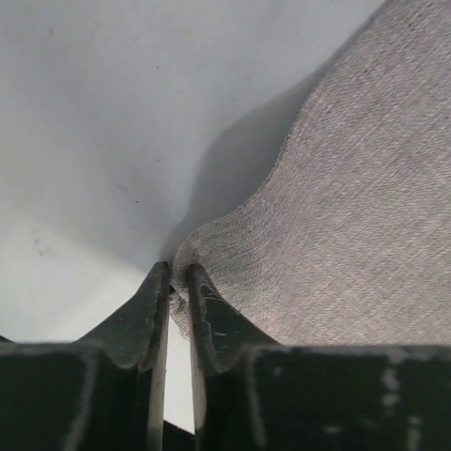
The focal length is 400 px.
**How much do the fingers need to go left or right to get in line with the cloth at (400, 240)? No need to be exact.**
8 cm right, roughly.

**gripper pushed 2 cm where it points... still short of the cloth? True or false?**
False

